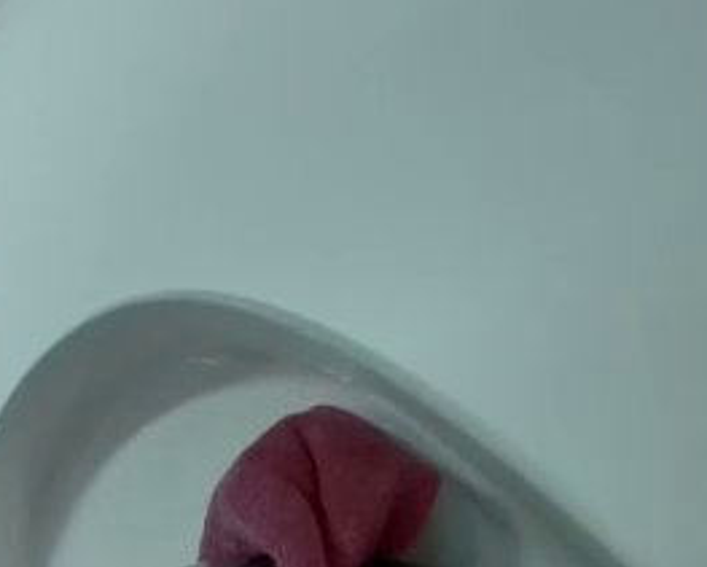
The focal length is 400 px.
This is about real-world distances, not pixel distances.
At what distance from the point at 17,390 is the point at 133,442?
0.065 meters

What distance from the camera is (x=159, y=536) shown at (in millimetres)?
136

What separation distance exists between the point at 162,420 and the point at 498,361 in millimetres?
138

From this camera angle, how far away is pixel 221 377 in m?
0.153

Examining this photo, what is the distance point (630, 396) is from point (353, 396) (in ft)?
0.299

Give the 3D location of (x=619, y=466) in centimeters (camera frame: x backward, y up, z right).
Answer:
(-10.6, -5.2, 8.4)

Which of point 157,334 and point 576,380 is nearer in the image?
point 576,380

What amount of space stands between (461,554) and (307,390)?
7.5 cm

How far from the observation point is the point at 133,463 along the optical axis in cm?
15.4

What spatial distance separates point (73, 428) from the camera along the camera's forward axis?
0.549 feet

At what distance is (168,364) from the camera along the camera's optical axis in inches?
6.31

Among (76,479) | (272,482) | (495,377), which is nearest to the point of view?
(272,482)

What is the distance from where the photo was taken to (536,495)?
107 millimetres

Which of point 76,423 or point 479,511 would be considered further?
point 76,423

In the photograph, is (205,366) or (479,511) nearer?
(479,511)

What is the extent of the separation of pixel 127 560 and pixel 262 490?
105 mm

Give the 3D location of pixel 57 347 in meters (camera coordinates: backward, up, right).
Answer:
(-0.152, -0.024, -0.131)

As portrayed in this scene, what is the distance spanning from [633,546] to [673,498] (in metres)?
0.020

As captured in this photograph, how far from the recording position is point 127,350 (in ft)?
0.523

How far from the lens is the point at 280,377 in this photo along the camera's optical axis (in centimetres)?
14.5

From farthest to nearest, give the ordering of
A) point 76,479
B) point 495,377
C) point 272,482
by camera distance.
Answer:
point 76,479 > point 495,377 > point 272,482

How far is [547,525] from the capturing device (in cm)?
10.2

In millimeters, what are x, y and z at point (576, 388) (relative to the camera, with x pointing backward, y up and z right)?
(-120, -31, 72)
